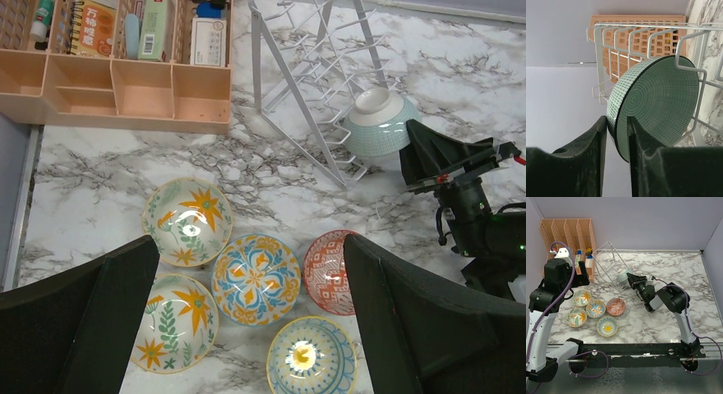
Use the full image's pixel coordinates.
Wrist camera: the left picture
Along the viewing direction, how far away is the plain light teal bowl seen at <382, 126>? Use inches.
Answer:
16.8 in
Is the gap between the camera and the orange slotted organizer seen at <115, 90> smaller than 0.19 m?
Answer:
no
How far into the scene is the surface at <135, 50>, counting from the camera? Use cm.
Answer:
47.1 cm
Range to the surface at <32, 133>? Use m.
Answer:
0.494 m
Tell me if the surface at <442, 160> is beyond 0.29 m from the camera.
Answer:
yes
